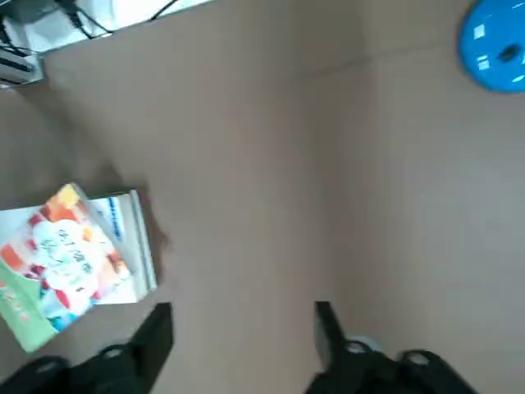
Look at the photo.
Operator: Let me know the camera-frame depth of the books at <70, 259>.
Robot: 48.7 cm
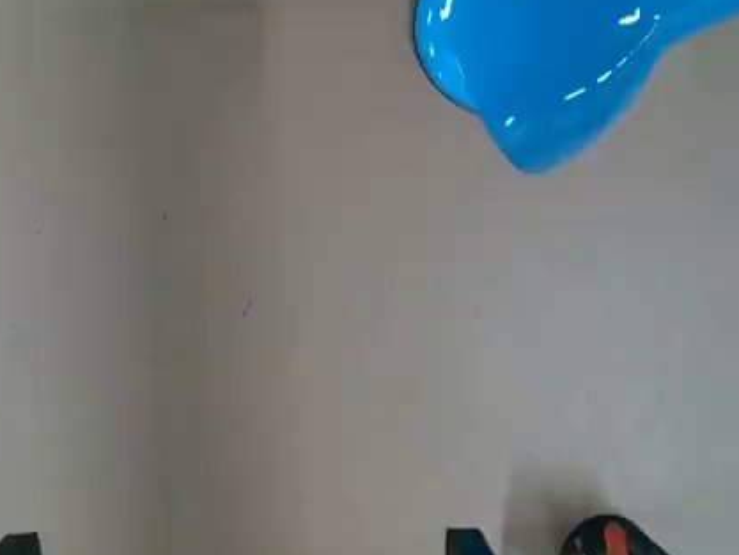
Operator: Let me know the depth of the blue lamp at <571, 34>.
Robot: 23.6 cm
